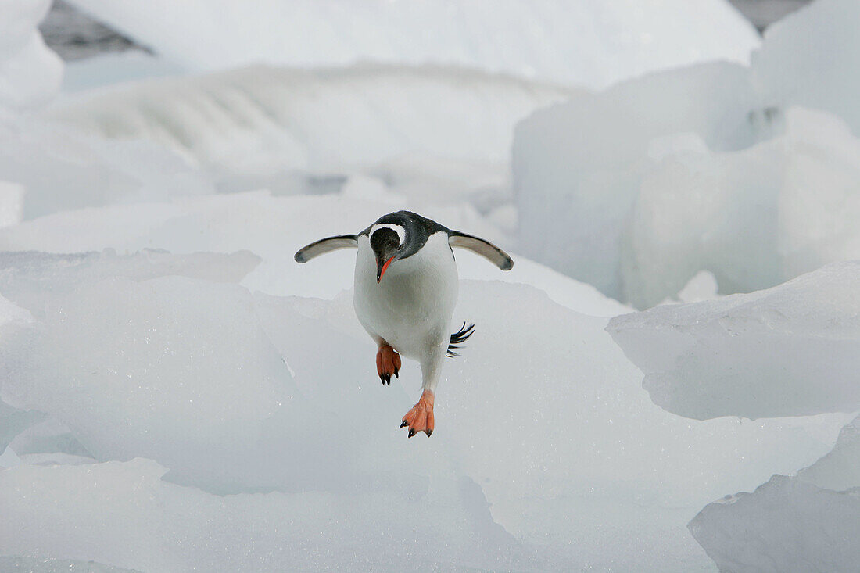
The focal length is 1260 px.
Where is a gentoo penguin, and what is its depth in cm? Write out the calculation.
Pixel: (409, 295)
Opposite edges: (395, 213), (429, 435)
Size in the image = sqrt((429 - 395)^2 + (435 - 213)^2) = 225 px
Real size: about 60.0 cm
Depth = focal length * real size / size in the image = 1260 * 60.0 / 225 = 336.0 cm
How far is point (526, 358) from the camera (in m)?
4.113
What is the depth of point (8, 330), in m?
4.135
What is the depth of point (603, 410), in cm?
398.2
